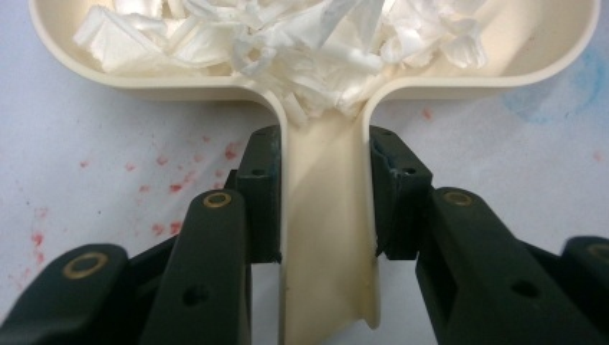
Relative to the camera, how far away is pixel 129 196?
11.8 cm

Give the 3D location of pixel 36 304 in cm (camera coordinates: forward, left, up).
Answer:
(4.4, 3.8, -1.8)

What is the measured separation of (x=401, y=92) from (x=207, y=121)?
0.232ft

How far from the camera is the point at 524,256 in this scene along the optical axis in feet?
0.176

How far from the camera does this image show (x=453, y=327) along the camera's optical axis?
0.060 metres

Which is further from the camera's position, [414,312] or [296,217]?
[414,312]

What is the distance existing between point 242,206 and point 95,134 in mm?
86

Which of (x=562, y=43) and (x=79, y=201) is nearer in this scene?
(x=562, y=43)

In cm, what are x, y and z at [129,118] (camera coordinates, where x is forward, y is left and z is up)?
(11.8, 6.6, 2.1)

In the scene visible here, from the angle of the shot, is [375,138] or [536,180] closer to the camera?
[375,138]

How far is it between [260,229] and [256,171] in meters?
0.014

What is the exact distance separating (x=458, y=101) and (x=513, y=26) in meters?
0.029

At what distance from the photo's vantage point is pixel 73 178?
117 mm

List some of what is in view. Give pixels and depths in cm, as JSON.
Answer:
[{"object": "scraps", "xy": [287, 43], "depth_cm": 8.5}]

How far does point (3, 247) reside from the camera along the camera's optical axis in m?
0.117

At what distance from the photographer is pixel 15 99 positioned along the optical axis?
0.117 metres

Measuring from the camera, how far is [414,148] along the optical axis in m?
0.121

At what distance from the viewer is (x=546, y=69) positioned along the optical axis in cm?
8.9
